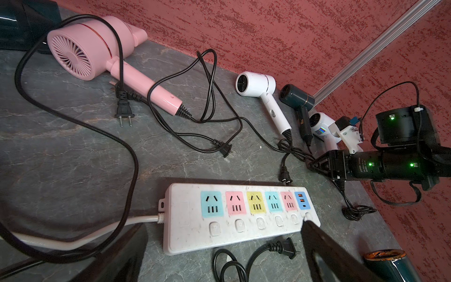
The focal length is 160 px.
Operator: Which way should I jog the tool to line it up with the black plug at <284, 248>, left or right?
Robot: The answer is right.
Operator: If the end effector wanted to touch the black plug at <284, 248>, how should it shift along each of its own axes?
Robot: It's 102 millimetres right, 185 millimetres down and 99 millimetres forward.
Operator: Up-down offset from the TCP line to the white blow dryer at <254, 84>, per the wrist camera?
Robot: A correction of 16 millimetres up.
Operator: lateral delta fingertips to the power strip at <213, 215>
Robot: Something like 14 millimetres left.
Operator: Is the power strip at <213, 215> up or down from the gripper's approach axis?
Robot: The gripper should go down.
